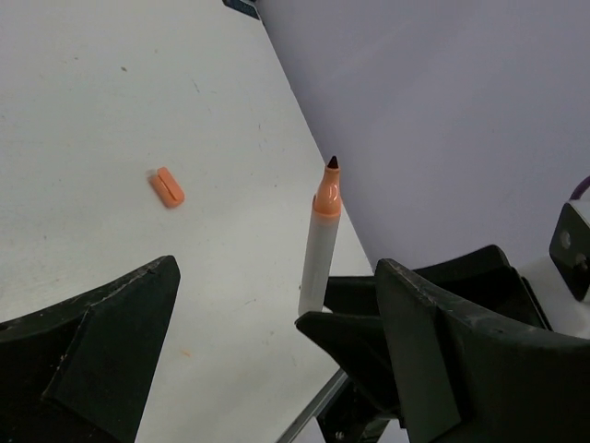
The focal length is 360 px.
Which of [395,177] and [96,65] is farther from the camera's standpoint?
[395,177]

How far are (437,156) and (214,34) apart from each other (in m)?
0.458

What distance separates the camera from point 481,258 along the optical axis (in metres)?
0.218

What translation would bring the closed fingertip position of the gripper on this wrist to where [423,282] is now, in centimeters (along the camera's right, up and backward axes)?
(4.7, -0.1, 3.8)

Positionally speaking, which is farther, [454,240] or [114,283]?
[454,240]

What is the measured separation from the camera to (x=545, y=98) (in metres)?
0.579

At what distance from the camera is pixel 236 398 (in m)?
0.399

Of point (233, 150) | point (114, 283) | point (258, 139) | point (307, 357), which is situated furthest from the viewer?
point (258, 139)

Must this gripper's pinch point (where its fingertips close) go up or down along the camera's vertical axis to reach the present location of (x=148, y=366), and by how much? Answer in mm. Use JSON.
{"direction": "down", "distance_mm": 32}

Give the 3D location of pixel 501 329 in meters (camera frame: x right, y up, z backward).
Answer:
(0.045, -0.022, -0.075)

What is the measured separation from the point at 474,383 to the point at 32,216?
353 mm

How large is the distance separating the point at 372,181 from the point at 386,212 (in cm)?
7.2

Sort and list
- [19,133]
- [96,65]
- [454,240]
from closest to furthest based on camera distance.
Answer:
[19,133] → [96,65] → [454,240]

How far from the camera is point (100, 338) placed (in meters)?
0.092

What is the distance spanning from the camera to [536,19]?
56.6 centimetres

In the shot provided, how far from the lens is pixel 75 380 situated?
82 mm

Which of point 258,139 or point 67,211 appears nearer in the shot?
point 67,211

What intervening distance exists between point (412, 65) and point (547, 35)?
8.11 inches

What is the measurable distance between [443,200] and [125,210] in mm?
568

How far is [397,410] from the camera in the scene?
21.9 centimetres

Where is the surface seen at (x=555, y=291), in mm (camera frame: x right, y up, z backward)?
(151, -37, -202)

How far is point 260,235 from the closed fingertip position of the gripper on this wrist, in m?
0.373

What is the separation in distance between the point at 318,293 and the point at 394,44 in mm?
641

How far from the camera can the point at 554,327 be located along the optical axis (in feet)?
0.635

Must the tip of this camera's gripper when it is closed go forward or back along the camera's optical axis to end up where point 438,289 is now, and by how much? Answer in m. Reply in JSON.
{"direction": "back", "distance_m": 0.043}

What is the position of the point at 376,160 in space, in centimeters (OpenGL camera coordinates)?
(18.3, 13.3, -74.7)

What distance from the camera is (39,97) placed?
0.349 metres
